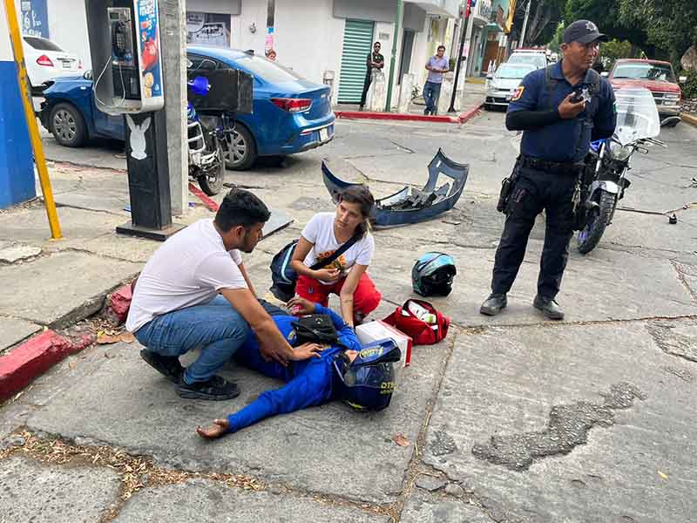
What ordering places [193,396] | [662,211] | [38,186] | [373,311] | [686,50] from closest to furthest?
[193,396], [373,311], [38,186], [662,211], [686,50]

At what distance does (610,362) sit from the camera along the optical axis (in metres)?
3.67

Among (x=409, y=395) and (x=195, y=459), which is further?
(x=409, y=395)

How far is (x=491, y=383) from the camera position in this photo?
330cm

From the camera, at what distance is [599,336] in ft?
13.2

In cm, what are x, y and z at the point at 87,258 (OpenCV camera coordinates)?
(-195, -2, 437)

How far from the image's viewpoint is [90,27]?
4.63 m

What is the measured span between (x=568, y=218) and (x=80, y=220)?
4.11m

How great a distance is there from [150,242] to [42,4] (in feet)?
51.1

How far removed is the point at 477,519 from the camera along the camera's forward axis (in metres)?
2.32

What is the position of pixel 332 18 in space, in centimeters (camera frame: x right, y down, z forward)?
(-45, -673, 1623)

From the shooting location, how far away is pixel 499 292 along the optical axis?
4254 millimetres

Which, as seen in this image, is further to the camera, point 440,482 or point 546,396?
point 546,396

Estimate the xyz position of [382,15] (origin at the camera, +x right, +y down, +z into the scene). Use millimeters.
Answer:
(987, -7059, 16797)

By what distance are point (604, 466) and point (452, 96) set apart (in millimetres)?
15840

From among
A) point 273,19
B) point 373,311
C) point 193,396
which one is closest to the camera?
point 193,396

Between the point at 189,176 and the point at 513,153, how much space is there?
22.4 feet

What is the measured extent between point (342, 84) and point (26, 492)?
16146 mm

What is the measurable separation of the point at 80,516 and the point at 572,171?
3.38 meters

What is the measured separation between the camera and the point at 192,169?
6.32 m

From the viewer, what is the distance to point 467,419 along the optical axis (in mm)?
2955

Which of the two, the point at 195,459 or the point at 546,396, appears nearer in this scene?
the point at 195,459

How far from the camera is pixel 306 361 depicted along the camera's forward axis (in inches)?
117
